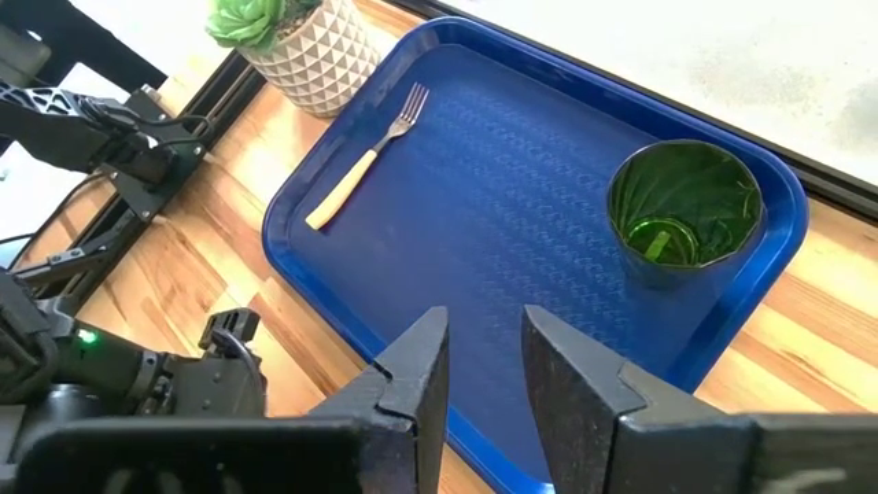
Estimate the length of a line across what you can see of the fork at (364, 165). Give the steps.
Physical size ≈ 20.7 cm
Edges: (313, 229), (426, 89)
Size in the image = √((426 − 313)² + (229 − 89)²) = 180 px
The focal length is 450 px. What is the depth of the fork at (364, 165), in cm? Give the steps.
Distance = focal length × physical size / size in the image = 450 × 20.7 / 180 = 51.8 cm
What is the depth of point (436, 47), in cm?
53.5
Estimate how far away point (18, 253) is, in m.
0.68
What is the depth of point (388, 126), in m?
0.52
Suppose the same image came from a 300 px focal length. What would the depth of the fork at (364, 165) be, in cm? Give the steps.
Distance = focal length × physical size / size in the image = 300 × 20.7 / 180 = 34.5 cm
